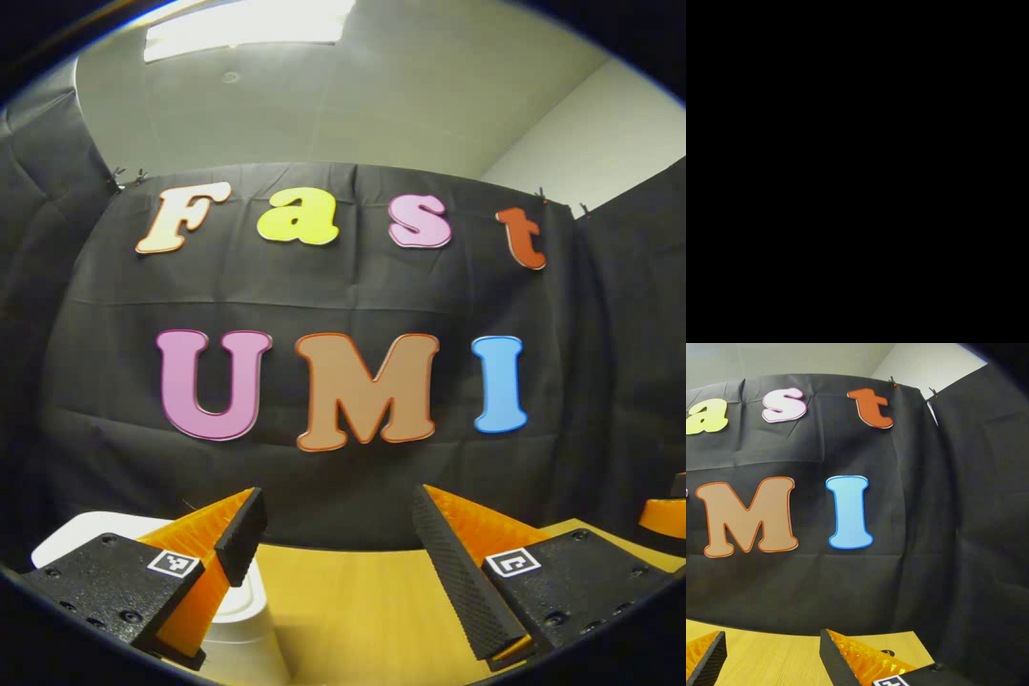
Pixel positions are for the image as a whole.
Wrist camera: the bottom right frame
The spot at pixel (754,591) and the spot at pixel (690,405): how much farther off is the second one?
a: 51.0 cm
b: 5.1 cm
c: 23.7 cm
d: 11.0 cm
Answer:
d
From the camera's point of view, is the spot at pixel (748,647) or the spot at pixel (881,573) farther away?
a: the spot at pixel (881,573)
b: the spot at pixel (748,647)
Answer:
a
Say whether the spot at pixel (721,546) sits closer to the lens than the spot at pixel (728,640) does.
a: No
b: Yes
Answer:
a
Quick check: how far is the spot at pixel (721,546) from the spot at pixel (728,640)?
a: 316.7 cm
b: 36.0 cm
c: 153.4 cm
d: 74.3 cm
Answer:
b
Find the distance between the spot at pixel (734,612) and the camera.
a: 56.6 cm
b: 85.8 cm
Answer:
a
